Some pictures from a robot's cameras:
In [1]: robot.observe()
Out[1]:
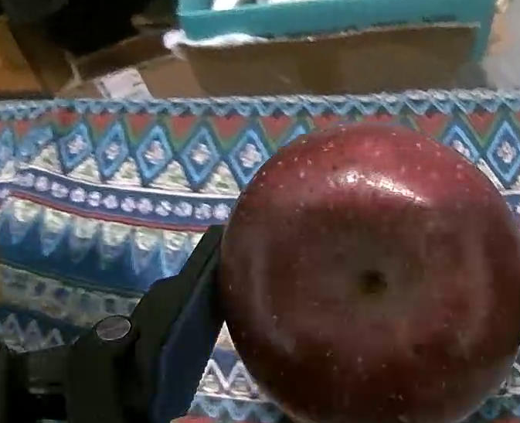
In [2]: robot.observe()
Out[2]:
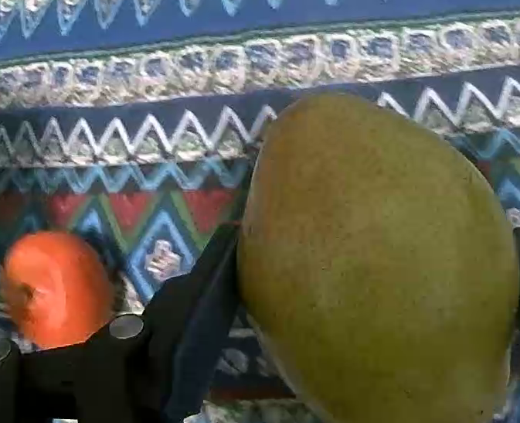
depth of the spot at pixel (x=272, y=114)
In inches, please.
8.0

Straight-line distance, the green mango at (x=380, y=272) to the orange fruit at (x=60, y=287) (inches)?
5.0

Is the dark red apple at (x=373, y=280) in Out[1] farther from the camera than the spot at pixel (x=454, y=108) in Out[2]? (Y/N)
N

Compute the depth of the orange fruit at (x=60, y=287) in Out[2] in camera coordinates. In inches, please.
6.4

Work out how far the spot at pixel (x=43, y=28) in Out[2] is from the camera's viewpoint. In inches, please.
9.3

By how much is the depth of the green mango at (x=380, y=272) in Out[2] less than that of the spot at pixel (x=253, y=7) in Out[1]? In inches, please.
14.6

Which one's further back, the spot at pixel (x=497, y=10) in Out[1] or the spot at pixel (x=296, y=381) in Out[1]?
spot at pixel (x=497, y=10) in Out[1]

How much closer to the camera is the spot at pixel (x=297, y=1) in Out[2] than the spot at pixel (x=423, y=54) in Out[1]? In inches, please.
11.1

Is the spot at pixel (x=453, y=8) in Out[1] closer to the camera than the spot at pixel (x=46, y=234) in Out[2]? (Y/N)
N

